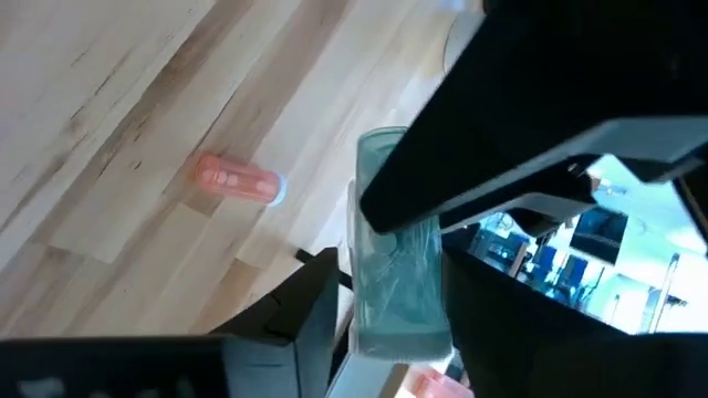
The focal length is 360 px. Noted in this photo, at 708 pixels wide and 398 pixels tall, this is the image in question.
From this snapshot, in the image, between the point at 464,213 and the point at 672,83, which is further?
the point at 464,213

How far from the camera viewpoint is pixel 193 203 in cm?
23.8

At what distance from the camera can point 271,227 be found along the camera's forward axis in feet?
1.021

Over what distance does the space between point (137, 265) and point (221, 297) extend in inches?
3.33

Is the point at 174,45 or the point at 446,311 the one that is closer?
the point at 446,311

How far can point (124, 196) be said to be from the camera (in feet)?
0.653

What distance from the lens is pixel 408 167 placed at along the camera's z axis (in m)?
0.090

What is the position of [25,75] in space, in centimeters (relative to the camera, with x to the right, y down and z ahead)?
(-14.1, -5.2, 15.0)

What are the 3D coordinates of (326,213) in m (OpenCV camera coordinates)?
(-0.036, 0.014, 0.376)

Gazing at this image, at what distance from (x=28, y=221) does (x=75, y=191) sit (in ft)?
0.074

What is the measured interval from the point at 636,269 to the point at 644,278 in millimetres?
100

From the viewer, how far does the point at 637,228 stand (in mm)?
3270

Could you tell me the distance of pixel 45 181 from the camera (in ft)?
0.548

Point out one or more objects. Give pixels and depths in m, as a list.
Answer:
- red bottle [235,179]: 0.255 m

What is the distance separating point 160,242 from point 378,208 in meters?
0.189

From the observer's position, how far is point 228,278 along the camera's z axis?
289mm

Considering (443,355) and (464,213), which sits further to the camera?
(464,213)

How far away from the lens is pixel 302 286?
7.7 cm
